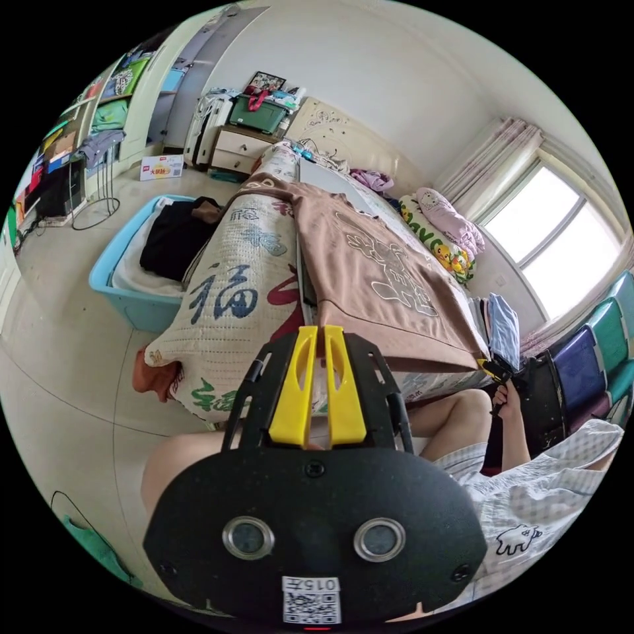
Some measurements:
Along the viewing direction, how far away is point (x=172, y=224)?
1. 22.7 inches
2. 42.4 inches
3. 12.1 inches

1

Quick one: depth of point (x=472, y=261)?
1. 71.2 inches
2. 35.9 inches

1

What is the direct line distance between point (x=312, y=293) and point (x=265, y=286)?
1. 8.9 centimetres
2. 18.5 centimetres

1

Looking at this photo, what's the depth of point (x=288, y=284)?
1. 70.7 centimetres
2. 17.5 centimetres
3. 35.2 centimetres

3

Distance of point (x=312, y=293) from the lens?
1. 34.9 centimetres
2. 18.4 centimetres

1

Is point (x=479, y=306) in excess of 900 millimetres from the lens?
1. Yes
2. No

1

